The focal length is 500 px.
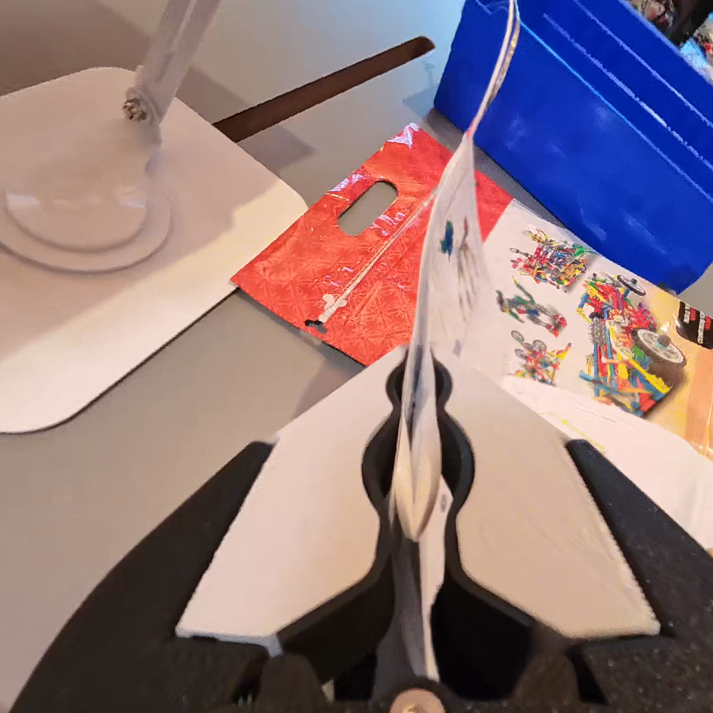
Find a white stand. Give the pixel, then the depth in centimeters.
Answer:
(28,257), 27.7 centimeters

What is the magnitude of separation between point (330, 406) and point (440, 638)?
172 mm

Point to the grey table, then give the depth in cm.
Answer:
(28, 546), 21.8 cm

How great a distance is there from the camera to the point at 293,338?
305 millimetres

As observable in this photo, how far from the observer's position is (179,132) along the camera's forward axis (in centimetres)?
35.8

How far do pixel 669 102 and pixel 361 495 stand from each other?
23.80 inches

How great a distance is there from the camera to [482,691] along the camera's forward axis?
206 millimetres

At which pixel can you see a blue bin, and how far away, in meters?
(591, 142), 0.389 meters

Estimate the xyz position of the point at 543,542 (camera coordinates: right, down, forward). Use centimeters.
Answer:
(2.9, 2.8, 6.9)

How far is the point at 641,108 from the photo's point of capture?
0.517m

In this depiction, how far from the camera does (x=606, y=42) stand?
51.5 cm

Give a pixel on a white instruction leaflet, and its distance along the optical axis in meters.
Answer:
(447, 270), 0.140 meters

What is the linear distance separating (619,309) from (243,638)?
1.273ft

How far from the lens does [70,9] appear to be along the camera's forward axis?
390mm

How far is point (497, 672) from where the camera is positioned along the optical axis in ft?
0.221

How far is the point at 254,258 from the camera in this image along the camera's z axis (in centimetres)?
31.7

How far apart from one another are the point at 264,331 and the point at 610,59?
49.0 cm

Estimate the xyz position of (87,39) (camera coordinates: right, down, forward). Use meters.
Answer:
(-0.171, -0.204, 0.380)
